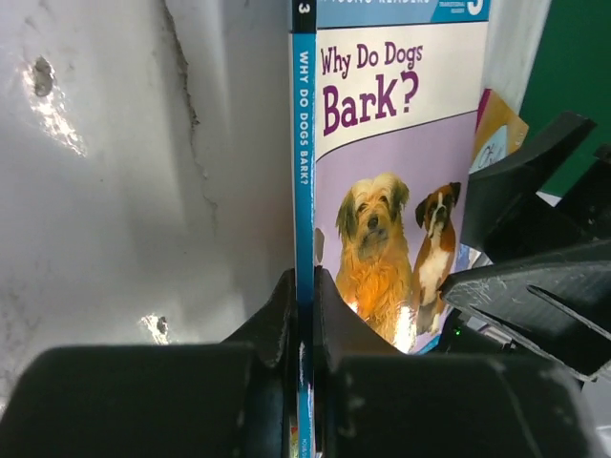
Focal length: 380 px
Question: How far from the camera would you say pixel (281, 305) is?
A) 0.102 metres
B) 0.052 metres
Answer: A

Question: Distance of pixel (341, 136) from the lens?
A) 0.139 metres
B) 0.284 metres
Answer: A

Question: How far does pixel (345, 338) lie from the point of view of this shot?
A) 0.081 metres
B) 0.173 metres
Answer: A

Question: Estimate the camera's range to pixel (8, 326).
A) 0.087 metres
B) 0.128 metres
C) 0.059 metres
D) 0.189 metres
Answer: A

Question: i need the depth for pixel (147, 290)
A) 0.070 metres
B) 0.113 metres
C) 0.044 metres
D) 0.182 metres
Answer: B

Question: Quick one: depth of pixel (374, 246)?
A) 0.124 metres
B) 0.176 metres
Answer: B

Question: How far is it from pixel (281, 305) over to pixel (341, 136)?
A) 0.039 metres
B) 0.013 metres
C) 0.022 metres
D) 0.069 metres
Answer: D

